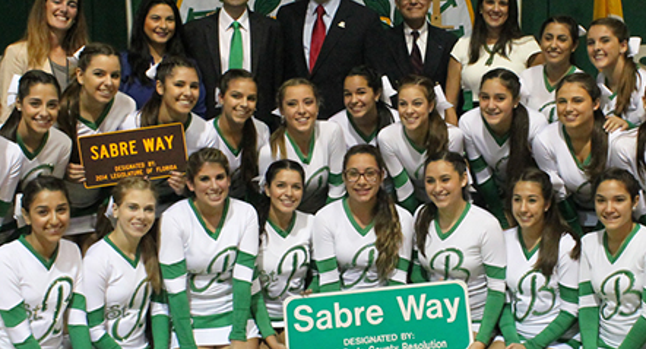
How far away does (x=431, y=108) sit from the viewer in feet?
11.8

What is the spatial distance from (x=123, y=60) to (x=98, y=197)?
77cm

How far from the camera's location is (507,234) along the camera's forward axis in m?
3.47

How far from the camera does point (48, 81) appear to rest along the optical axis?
3.26 m

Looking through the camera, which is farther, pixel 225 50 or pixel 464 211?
pixel 225 50

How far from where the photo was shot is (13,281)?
3.04 m

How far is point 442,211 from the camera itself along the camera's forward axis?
11.4 feet

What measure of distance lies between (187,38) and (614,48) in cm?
214

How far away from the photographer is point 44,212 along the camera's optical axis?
9.93 ft

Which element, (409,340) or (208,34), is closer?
(409,340)

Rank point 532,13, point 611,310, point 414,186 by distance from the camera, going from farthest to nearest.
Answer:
point 532,13 → point 414,186 → point 611,310

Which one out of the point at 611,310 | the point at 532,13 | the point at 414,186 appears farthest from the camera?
the point at 532,13

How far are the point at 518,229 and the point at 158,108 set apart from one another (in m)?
1.72

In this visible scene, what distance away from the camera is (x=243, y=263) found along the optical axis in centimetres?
344

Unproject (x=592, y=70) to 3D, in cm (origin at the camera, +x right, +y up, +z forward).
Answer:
(246, 95, 695)

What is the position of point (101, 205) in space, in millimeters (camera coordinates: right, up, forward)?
(-991, -139, 3622)

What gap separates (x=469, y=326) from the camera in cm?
335

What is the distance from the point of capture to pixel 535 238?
133 inches

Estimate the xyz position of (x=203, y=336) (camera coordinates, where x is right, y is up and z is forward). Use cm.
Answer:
(-52, -71, 348)

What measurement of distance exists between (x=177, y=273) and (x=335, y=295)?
2.22 feet

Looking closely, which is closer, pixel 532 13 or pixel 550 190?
pixel 550 190

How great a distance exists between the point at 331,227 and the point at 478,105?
1034 millimetres

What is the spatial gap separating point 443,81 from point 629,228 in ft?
4.81
